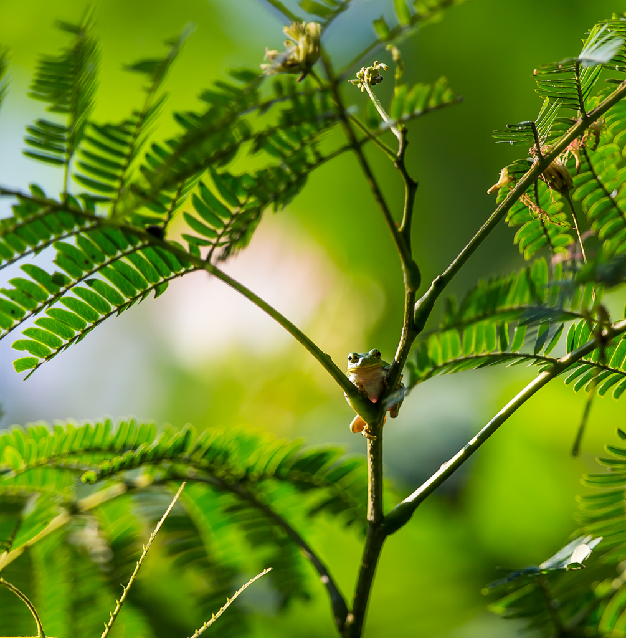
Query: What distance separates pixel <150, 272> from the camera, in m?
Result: 0.276 m
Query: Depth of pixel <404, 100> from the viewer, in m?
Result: 0.221 m
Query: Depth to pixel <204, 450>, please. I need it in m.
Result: 0.346 m
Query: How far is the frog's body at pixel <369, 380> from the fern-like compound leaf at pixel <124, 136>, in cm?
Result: 12.2 cm
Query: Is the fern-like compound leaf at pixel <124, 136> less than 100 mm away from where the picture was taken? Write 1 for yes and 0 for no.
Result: 0
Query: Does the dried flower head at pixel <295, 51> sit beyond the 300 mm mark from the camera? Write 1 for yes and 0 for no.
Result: 0
